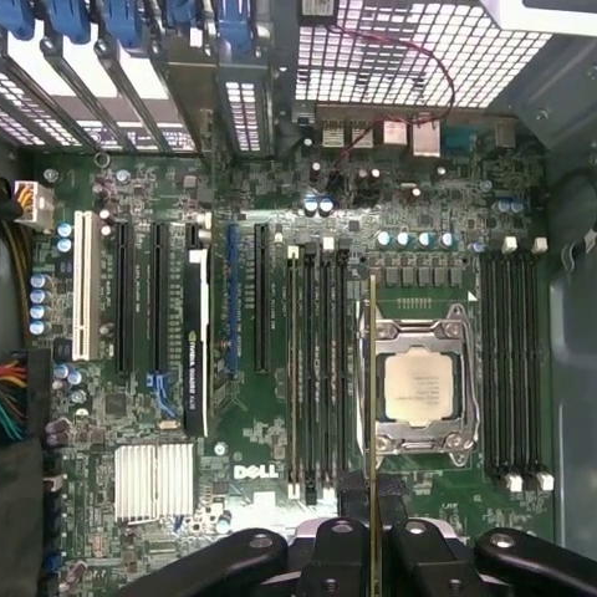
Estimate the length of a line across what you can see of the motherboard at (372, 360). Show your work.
Physical size ≈ 30.3 cm
Edges: (55, 377), (548, 351)
Apparent size = √((548 − 55)² + (377 − 351)²) = 494 px
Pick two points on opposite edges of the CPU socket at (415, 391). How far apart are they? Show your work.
Physical size ≈ 8.3 cm
Edges: (413, 320), (418, 453)
Apparent size = √((418 − 413)² + (453 − 320)²) = 133 px
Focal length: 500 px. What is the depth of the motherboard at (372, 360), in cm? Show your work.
Distance from the camera = focal length × physical size / apparent size = 500 × 30.3 / 494 = 30.7 cm
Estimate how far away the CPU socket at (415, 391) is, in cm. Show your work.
Distance from the camera = focal length × physical size / apparent size = 500 × 8.3 / 133 = 31.2 cm
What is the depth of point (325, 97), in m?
0.270
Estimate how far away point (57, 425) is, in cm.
28.0
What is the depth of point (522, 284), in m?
0.320
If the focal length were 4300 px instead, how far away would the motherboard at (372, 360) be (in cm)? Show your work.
Distance from the camera = focal length × physical size / apparent size = 4300 × 30.3 / 494 = 263.7 cm
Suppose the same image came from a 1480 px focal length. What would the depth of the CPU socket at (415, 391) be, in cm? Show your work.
Distance from the camera = focal length × physical size / apparent size = 1480 × 8.3 / 133 = 92.4 cm
